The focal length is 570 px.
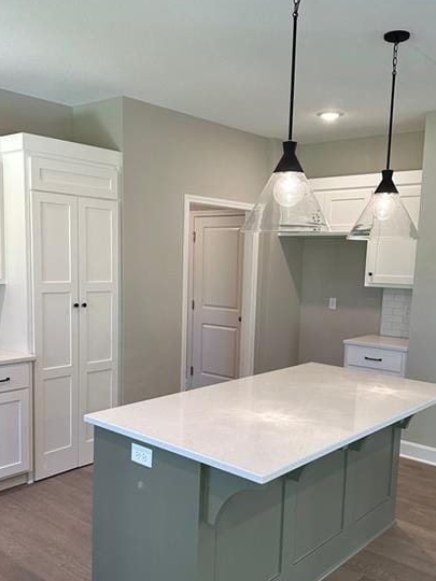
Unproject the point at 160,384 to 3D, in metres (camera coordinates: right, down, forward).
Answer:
(-0.47, 0.78, 4.67)

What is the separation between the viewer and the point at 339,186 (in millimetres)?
5164

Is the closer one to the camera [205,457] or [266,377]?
[205,457]

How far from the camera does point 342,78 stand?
367 centimetres

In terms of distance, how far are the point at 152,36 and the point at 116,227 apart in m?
1.52

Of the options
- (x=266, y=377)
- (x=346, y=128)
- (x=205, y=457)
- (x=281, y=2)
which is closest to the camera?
(x=205, y=457)

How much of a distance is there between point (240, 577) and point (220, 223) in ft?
13.9

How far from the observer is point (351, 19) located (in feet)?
9.15

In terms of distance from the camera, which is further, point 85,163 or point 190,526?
point 85,163

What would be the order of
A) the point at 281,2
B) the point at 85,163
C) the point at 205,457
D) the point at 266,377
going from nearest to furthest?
the point at 205,457
the point at 281,2
the point at 266,377
the point at 85,163

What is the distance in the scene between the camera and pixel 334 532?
280 centimetres

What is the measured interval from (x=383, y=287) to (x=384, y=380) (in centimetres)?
201

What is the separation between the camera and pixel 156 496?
2130 millimetres

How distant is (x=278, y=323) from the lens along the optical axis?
5731 mm

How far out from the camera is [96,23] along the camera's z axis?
2926 millimetres

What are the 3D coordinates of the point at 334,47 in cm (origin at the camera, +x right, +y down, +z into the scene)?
(63, -130, 317)

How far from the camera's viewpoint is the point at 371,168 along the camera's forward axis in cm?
533

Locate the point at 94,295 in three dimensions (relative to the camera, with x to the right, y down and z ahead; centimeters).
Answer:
(-90, 4, 416)

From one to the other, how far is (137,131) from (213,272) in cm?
207

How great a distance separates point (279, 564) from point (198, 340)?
3.89 m

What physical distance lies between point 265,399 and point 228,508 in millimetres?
666

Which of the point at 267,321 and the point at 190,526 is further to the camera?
the point at 267,321

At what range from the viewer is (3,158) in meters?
3.85
